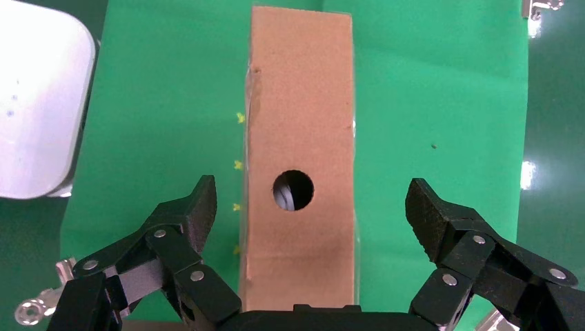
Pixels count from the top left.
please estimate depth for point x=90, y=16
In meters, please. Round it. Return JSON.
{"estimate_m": 0.37}
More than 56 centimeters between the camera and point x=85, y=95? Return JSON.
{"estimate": false}
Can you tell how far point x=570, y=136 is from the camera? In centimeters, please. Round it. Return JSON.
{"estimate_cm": 43}
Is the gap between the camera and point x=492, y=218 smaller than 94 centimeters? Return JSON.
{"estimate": true}
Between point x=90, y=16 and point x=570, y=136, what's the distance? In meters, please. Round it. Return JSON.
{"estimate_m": 0.67}
